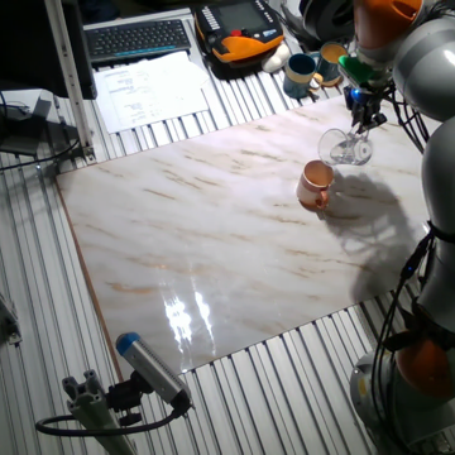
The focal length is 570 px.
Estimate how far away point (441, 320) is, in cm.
93.0
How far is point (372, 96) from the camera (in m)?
1.247
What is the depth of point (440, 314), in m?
0.932
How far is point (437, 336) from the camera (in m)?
0.937
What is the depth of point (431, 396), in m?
0.982
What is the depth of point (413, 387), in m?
0.983
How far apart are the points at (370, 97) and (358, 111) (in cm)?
11.9
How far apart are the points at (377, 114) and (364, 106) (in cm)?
3.4
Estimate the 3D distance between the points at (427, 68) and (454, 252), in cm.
28.9
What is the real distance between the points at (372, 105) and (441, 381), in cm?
62.2
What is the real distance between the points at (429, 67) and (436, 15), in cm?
21.4
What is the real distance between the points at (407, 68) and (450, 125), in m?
0.167
